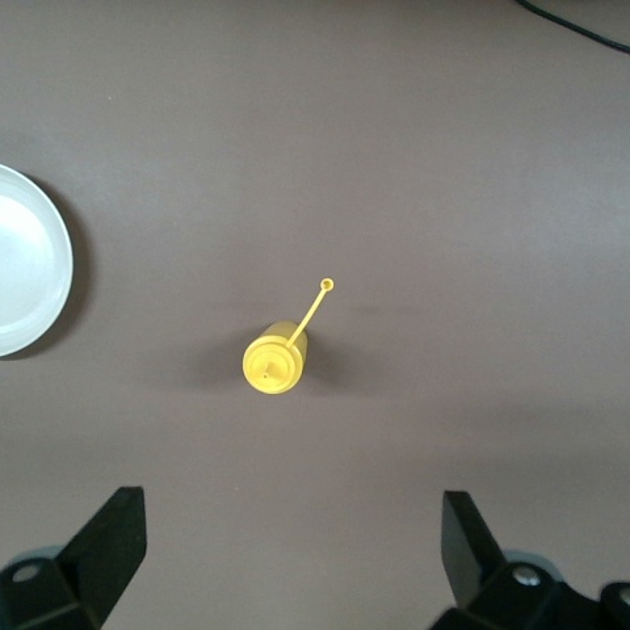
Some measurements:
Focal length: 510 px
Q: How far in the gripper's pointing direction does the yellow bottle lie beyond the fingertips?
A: approx. 0.234 m
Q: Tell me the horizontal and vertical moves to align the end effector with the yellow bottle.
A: left by 0.032 m, up by 0.001 m
